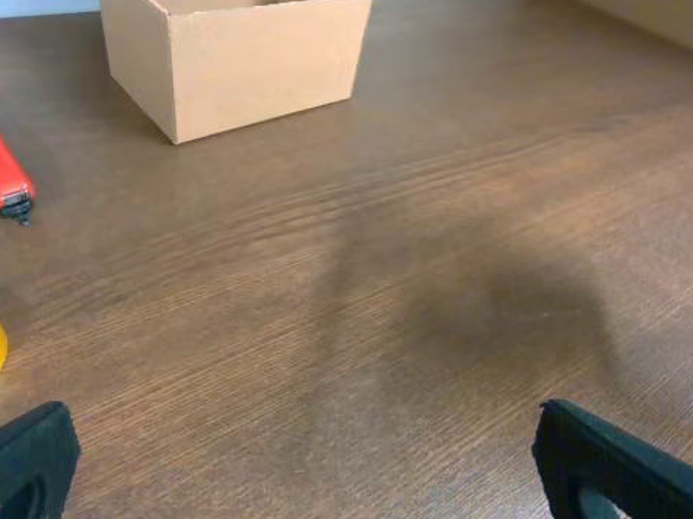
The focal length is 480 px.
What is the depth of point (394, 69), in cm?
54.5
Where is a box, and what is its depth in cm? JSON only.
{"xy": [228, 60], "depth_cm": 35.8}
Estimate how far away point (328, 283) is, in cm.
30.4
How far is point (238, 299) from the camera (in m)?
0.28
